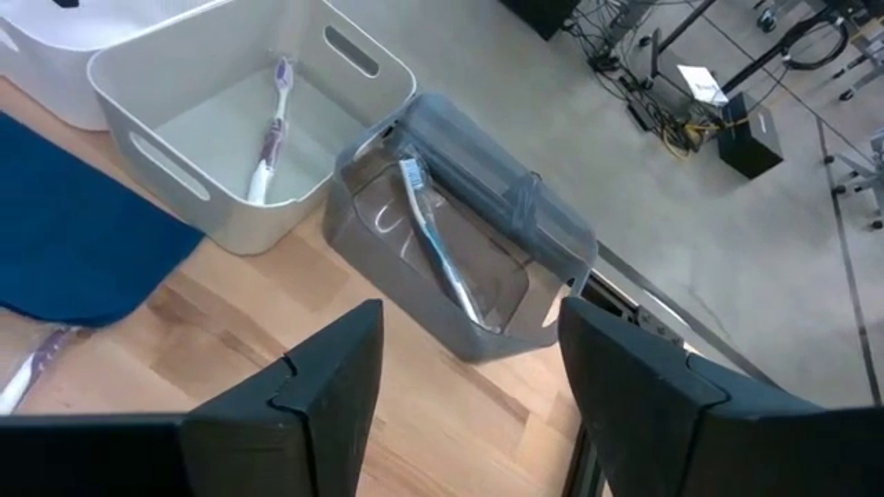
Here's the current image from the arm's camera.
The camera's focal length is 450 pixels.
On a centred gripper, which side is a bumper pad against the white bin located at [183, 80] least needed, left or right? right
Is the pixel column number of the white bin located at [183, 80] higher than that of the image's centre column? no
